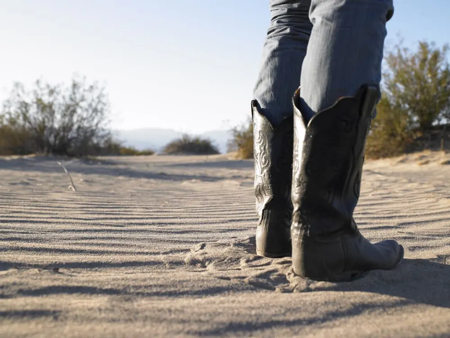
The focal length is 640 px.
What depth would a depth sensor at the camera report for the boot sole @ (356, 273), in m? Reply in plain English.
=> Its depth is about 1.25 m.
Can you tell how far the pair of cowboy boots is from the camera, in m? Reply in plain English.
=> 1.19 m.
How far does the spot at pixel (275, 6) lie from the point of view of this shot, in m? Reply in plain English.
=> Roughly 1.42 m.
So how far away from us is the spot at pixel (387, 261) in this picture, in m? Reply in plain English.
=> About 1.27 m from the camera.
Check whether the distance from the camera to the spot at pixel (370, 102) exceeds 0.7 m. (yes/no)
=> yes
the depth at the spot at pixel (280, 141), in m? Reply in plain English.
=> About 1.36 m.
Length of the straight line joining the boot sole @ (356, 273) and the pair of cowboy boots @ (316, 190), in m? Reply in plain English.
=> Just about 0.19 m.
